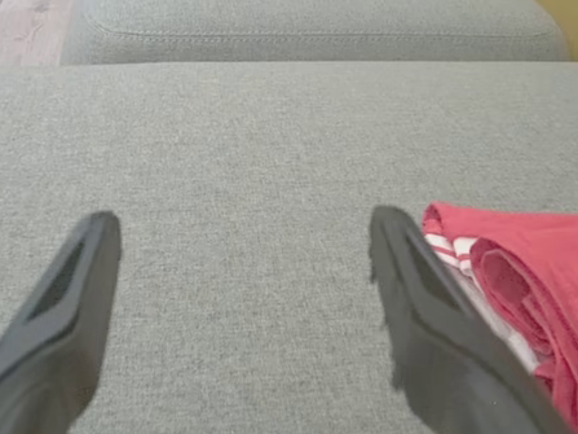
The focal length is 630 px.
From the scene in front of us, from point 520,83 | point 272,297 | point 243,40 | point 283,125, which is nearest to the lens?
point 272,297

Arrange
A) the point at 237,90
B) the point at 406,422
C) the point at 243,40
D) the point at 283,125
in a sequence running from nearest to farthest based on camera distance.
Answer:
the point at 406,422, the point at 283,125, the point at 237,90, the point at 243,40

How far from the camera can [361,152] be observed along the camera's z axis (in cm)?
36.5

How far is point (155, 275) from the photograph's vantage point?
0.905 feet

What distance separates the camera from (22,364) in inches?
2.87

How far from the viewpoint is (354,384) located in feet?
0.806

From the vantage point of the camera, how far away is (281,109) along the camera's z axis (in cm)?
40.7

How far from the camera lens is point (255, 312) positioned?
265mm

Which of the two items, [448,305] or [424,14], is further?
[424,14]

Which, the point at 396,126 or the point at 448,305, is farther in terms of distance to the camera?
the point at 396,126

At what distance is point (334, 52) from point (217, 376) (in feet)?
1.541

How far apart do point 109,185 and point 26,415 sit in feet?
0.871

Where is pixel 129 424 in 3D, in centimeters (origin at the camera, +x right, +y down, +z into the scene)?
(-5.6, 7.3, 22.4)

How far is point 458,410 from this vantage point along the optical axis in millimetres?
80

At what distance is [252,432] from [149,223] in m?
0.118

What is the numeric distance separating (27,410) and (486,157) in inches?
13.29

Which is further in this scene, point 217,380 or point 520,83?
point 520,83

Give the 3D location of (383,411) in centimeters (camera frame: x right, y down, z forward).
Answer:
(3.4, 7.1, 23.8)

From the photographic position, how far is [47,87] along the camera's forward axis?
16.60 inches

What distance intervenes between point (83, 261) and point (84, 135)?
29.3 centimetres

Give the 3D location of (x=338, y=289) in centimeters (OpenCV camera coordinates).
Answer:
(2.1, 3.1, 28.0)

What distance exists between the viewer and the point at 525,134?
0.399 meters

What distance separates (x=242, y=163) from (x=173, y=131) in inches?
2.13
